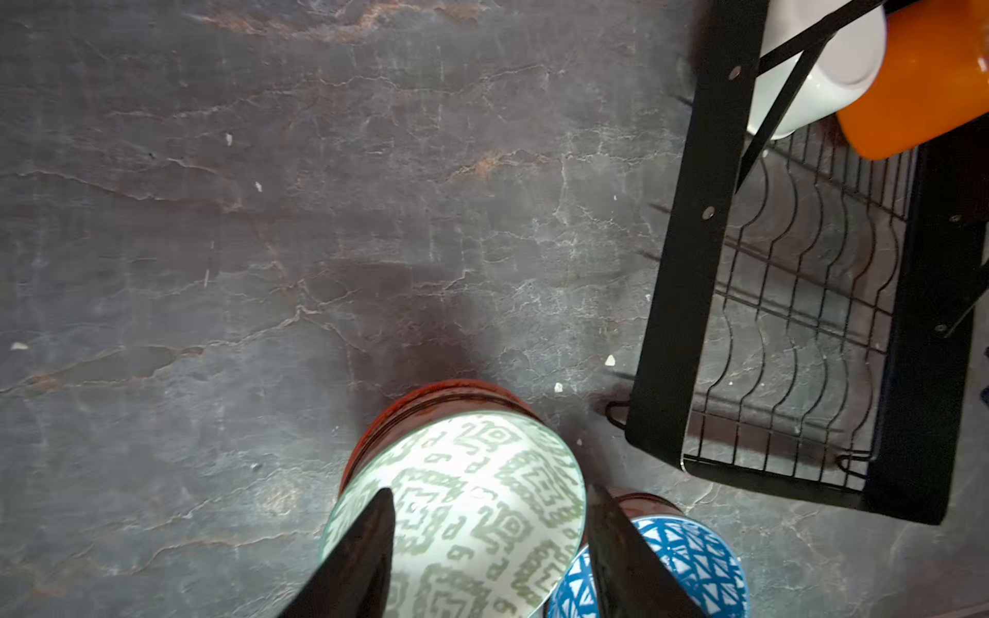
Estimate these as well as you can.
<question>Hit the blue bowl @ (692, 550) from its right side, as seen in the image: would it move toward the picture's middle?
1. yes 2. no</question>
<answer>1</answer>
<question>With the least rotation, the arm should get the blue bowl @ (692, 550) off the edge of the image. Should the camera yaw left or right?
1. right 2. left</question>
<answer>2</answer>
